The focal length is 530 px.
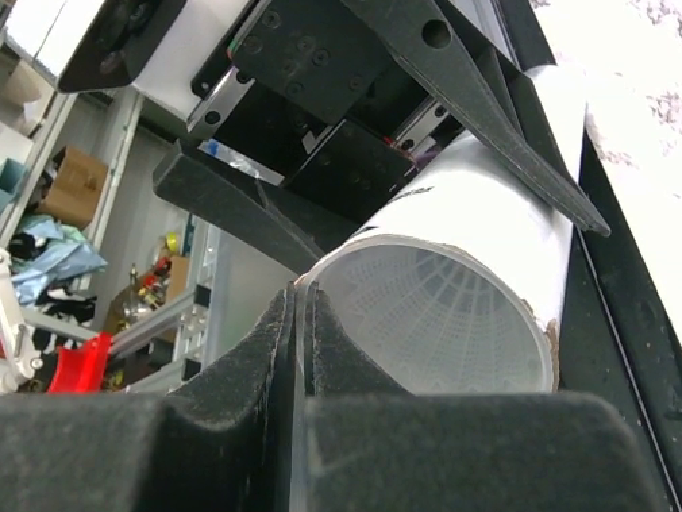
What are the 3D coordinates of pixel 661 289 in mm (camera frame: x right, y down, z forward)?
(211, 22, 354)

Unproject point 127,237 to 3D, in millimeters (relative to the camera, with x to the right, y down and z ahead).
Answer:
(-962, -86, 2355)

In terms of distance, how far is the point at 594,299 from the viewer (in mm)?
385

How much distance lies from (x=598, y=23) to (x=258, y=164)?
1.346 ft

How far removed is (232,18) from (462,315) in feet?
0.415

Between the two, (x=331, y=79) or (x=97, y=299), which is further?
(x=97, y=299)

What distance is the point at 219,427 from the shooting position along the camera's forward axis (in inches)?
1.66

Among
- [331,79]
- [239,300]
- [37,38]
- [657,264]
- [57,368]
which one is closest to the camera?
[37,38]

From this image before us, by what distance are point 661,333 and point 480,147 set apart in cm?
23.7

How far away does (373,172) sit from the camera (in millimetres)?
224

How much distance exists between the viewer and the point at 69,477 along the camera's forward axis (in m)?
0.031

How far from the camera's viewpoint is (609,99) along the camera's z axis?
1.442ft

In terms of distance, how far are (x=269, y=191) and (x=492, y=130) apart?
0.277ft

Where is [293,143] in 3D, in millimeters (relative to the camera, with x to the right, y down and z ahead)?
(-20, -46, 218)

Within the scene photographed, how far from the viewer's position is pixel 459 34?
7.24 inches

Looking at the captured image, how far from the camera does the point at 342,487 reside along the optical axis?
0.102ft

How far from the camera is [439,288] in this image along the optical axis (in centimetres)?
17.8

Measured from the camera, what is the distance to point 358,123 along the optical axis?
0.698 ft

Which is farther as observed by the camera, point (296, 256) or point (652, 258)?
point (652, 258)

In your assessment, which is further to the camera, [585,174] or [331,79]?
[585,174]

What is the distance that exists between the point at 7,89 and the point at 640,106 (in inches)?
96.30

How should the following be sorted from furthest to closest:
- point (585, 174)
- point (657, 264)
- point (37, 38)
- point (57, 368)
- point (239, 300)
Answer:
point (57, 368) > point (239, 300) > point (585, 174) > point (657, 264) > point (37, 38)
